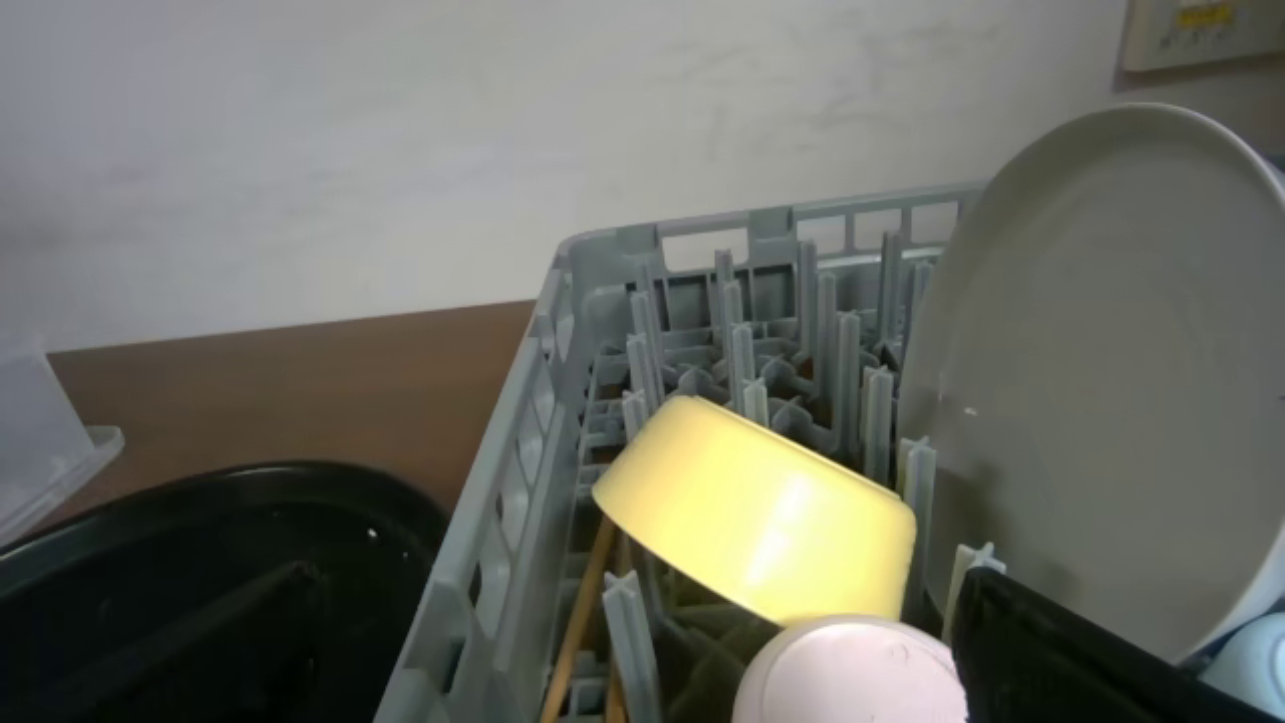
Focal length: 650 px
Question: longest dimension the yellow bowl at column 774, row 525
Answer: 10.3cm.

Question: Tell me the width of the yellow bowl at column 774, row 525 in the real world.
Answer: 5.0cm.

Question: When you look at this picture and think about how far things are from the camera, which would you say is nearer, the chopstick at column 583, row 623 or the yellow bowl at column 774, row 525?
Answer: The yellow bowl.

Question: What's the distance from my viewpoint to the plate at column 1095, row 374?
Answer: 22.4cm.

